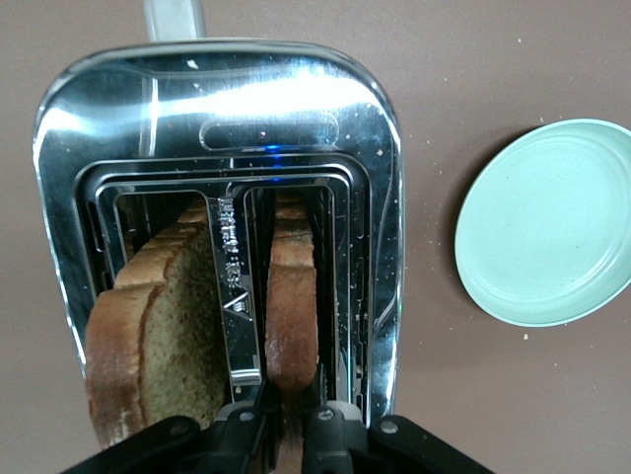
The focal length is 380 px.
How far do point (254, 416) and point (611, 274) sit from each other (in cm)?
40.5

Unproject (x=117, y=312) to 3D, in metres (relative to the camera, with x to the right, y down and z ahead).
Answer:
(-0.071, 0.025, 0.134)

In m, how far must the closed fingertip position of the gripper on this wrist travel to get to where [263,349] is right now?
0.026

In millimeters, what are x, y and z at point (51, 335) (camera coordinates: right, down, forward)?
(-256, 90, 363)

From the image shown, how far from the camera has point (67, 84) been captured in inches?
5.41

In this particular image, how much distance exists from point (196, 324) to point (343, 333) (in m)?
0.072

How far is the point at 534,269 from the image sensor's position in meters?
0.378

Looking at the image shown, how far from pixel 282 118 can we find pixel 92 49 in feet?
0.788

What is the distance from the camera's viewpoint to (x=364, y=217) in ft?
0.529

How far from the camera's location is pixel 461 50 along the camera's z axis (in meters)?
0.315

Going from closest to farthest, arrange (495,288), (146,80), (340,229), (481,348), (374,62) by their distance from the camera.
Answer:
(146,80) → (340,229) → (374,62) → (495,288) → (481,348)

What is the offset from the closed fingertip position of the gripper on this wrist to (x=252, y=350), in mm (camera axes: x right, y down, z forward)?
(-20, -12, 14)

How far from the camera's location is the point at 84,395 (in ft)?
1.269

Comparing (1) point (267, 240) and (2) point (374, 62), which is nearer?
(1) point (267, 240)

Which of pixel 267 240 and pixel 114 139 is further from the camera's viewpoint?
pixel 267 240

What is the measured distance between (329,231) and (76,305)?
0.114 meters

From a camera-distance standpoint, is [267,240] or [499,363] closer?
[267,240]

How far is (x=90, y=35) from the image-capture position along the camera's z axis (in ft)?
0.945

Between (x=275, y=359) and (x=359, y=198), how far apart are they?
7.2 cm

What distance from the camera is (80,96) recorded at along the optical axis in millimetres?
138

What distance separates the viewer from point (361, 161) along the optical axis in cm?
15.3

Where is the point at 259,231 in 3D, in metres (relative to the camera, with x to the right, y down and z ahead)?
(-0.026, -0.004, 0.167)

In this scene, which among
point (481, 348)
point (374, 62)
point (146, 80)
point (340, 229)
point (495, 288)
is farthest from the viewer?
point (481, 348)

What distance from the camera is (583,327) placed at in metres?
0.414

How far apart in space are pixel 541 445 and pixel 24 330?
0.587 metres

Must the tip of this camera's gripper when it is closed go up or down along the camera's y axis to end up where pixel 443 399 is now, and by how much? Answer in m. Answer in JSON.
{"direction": "down", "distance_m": 0.116}

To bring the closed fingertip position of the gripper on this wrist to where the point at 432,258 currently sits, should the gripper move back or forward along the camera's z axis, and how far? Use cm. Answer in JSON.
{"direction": "forward", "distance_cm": 20.8}
